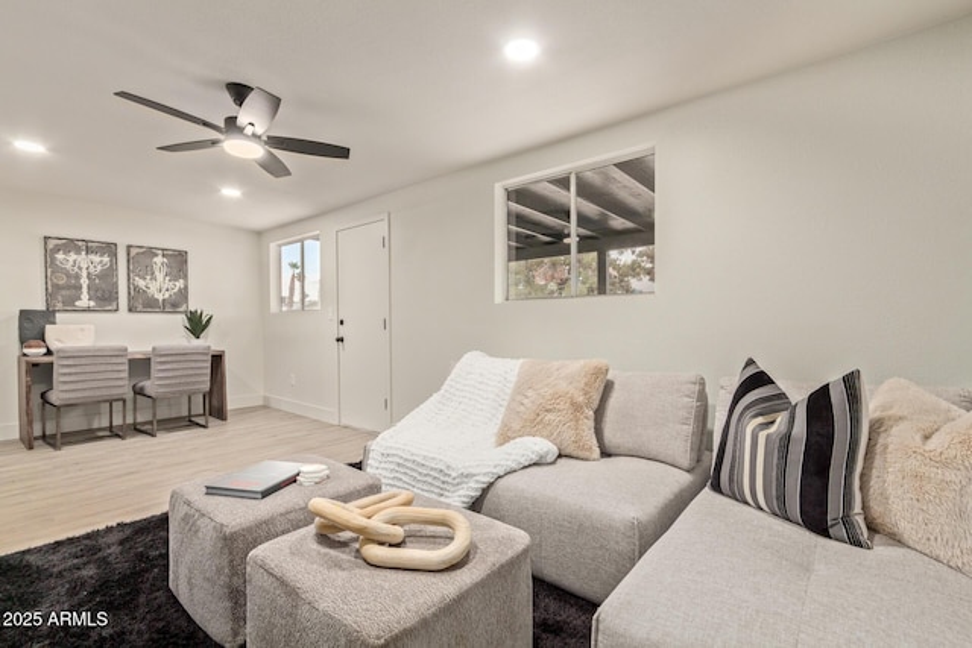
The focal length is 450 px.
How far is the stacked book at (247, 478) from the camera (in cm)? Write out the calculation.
Edge pixels: (208, 494), (301, 463)
True span ≈ 35.7 cm
Span in the image = √((301 - 208)² + (494 - 463)²) = 98 px
Depth = focal length · true span / span in the image = 450 · 35.7 / 98 = 163.9 cm
